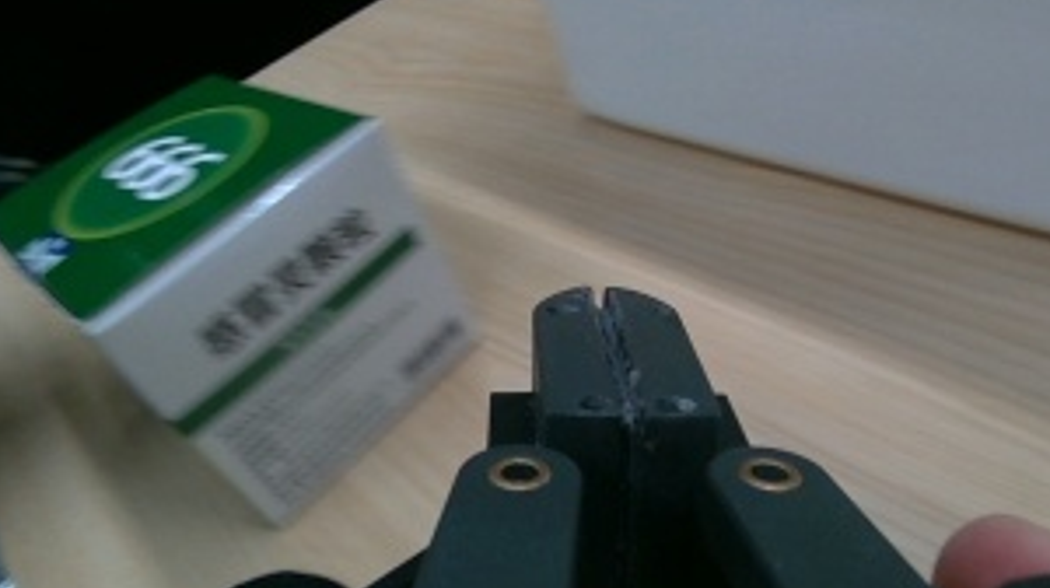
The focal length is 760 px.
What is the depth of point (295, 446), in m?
0.186
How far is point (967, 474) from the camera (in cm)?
15.3
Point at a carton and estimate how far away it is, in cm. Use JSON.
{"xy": [236, 267], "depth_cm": 15.8}
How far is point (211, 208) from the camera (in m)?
0.161
